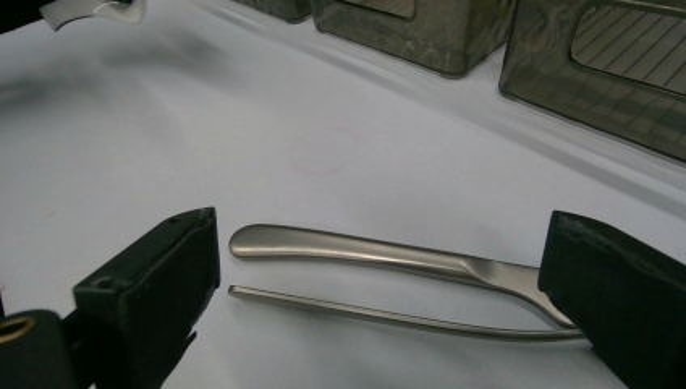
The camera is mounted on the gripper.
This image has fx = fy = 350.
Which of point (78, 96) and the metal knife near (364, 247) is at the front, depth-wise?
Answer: the metal knife near (364, 247)
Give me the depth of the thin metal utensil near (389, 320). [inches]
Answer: about 5.3 in
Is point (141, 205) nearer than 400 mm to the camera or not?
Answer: yes
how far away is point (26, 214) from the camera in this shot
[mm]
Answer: about 213 mm
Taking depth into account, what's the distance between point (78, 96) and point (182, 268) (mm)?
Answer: about 315 mm
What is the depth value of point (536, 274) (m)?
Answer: about 0.135 m
